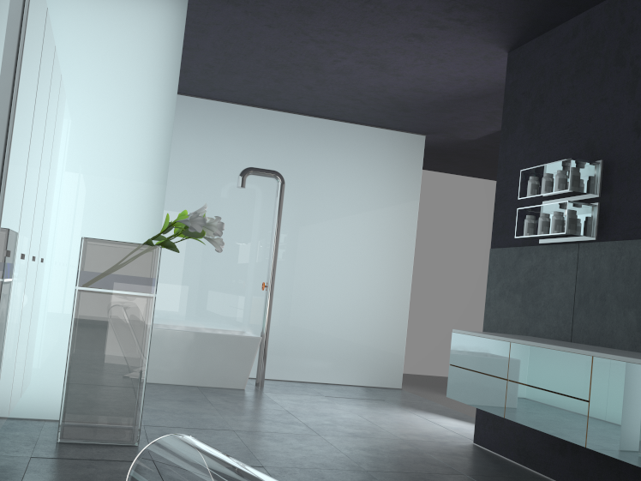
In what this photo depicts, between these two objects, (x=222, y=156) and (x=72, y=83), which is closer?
(x=72, y=83)

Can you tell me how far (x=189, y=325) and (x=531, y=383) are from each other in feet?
17.1

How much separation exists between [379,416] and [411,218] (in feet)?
12.4

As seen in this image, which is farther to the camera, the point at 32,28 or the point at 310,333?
the point at 310,333

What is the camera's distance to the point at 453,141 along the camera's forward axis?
38.3 feet

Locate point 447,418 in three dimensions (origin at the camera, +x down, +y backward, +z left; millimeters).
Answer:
(2029, -8648, -1448)

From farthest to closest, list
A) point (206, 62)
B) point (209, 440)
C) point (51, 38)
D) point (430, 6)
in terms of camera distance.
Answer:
1. point (206, 62)
2. point (430, 6)
3. point (209, 440)
4. point (51, 38)

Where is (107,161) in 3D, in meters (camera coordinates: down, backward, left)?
(-0.66, -6.38, 1.79)

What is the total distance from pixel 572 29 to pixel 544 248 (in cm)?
186

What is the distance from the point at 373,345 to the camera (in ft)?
36.1

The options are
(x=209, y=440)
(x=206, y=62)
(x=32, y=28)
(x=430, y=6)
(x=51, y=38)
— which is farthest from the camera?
(x=206, y=62)

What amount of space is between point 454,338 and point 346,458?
130cm

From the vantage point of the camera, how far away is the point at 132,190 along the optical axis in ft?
21.1

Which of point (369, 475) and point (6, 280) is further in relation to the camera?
point (369, 475)

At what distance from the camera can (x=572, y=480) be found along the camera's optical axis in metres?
5.71

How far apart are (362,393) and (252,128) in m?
3.96

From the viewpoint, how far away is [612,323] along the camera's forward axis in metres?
5.45

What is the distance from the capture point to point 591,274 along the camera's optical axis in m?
5.75

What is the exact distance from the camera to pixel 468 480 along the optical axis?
5.62m

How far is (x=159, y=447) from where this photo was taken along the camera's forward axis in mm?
1789

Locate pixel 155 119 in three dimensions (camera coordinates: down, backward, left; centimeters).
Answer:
(-104, -651, 141)

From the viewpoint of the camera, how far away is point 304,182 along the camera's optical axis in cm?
1083

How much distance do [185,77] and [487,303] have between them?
4.81 m
